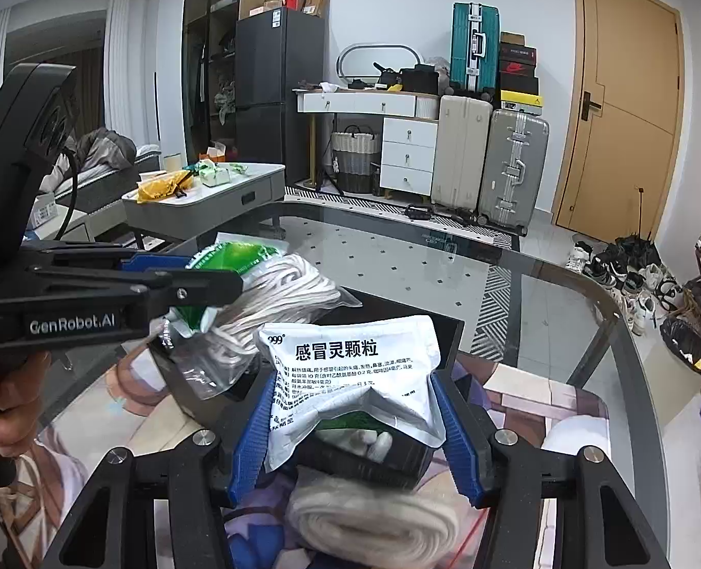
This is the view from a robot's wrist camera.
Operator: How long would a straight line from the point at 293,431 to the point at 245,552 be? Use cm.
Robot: 11.3cm
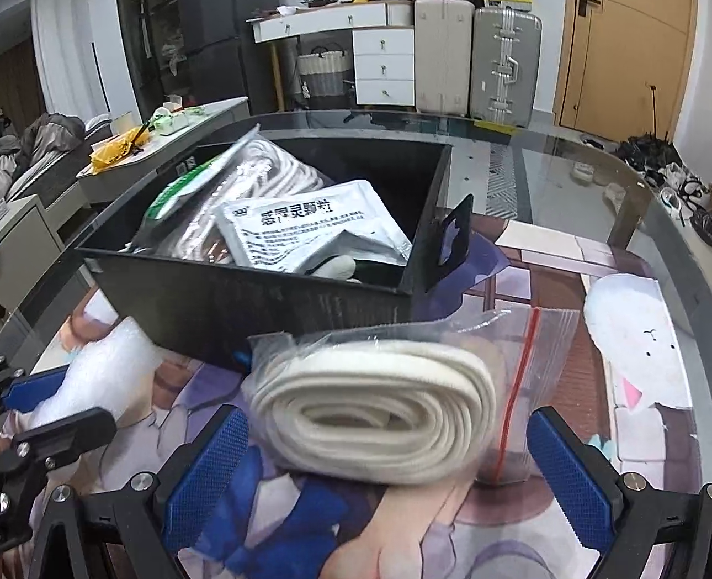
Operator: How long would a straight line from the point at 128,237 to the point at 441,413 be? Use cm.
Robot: 19.1cm
